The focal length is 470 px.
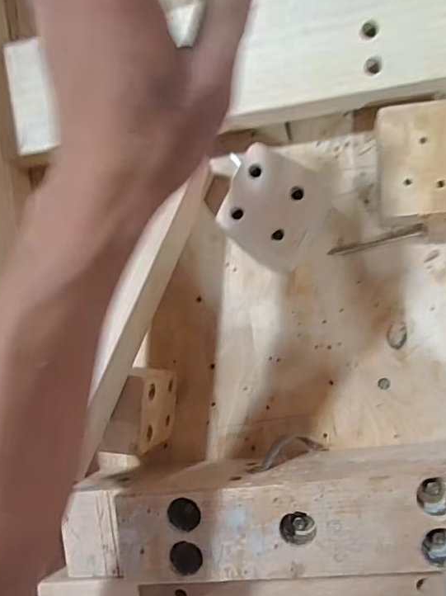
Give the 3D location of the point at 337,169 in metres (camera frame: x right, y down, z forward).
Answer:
(0.093, -0.099, 0.383)

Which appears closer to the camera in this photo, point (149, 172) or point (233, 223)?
point (149, 172)

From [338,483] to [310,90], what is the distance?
0.274 m

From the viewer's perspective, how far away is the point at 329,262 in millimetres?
377

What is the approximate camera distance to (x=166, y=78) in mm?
192

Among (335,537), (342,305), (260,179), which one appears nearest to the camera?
(335,537)

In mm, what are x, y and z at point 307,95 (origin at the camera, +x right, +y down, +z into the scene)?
(63, -140, 355)

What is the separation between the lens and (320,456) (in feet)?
1.140

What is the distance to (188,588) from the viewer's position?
1.159ft

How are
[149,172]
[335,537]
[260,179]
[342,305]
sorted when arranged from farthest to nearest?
1. [342,305]
2. [260,179]
3. [335,537]
4. [149,172]

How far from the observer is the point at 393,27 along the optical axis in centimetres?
34.9

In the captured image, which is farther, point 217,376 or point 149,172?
point 217,376

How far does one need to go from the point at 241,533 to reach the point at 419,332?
0.670ft

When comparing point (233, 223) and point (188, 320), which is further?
point (188, 320)

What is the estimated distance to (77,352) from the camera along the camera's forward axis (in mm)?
215

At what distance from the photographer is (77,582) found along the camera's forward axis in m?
0.336

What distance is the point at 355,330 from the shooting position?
0.368m

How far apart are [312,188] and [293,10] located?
130 mm

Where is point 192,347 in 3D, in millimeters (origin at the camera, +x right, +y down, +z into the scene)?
(-24, 44, 401)

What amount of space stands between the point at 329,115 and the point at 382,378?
211 millimetres

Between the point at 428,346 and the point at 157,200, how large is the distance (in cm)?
24.6

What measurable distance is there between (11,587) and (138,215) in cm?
17.3

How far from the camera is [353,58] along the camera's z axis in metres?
0.354
